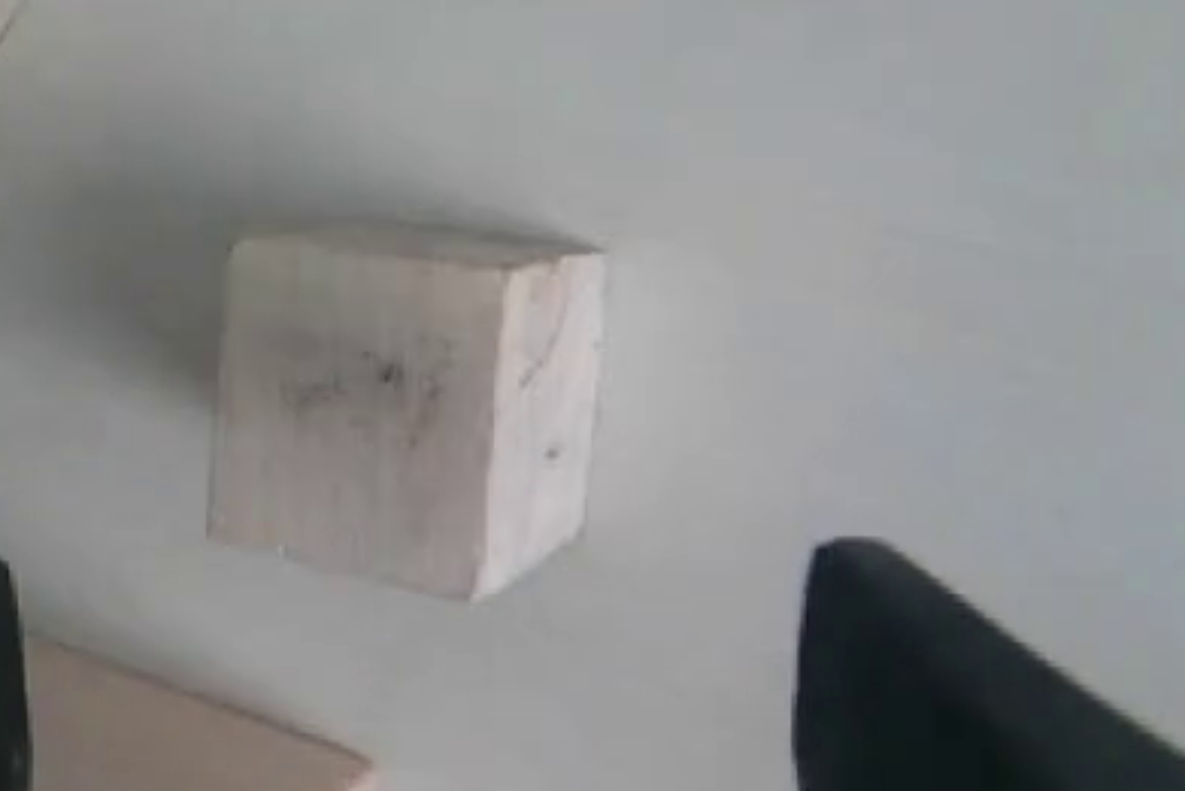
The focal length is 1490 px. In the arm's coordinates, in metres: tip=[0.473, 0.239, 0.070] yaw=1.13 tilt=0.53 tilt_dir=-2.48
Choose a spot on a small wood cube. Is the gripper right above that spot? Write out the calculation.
Small wood cube: pixel (407, 410)
Spot straight below the gripper: (712, 422)
Error right in the image ≈ -0.027 m
Error up in the image ≈ 0.006 m
Image right, in the arm's axes = (cos(yaw), sin(yaw)) = (cos(1.13), sin(1.13)) = (0.427, 0.904)
Image up, in the arm's axes = (-sin(yaw), cos(yaw)) = (-0.904, 0.427)
Move = error right × image right + error up × image up = -0.027 × (0.427, 0.904) + 0.006 × (-0.904, 0.427) = (-0.017, -0.022) m
Goal = tip + move = (0.473, 0.239) + (-0.017, -0.022) = (0.456, 0.217) m
Length of the move = √((-0.017)² + (-0.022)²) = 0.028 m
Lined up (within 0.02 m)? 0.028 ≥ 0.02, so no
